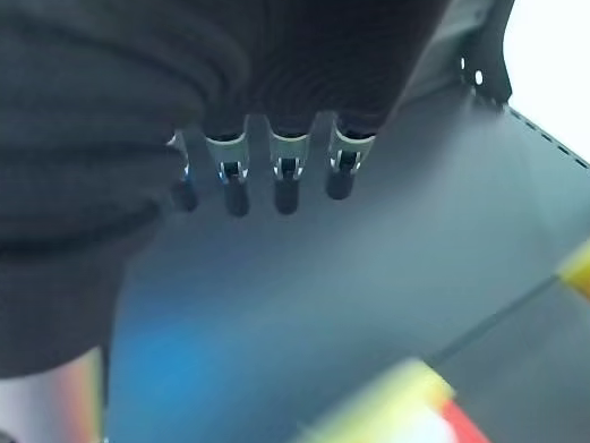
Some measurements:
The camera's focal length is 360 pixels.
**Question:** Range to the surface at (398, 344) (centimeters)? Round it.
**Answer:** 30 cm.

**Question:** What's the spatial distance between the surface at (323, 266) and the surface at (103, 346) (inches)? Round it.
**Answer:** 11 in.

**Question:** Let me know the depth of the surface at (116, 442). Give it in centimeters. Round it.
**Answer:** 27 cm.

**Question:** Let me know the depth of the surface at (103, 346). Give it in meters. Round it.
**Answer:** 0.07 m.

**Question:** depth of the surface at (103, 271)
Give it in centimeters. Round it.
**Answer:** 6 cm.

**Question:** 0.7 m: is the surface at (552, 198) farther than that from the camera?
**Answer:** No.

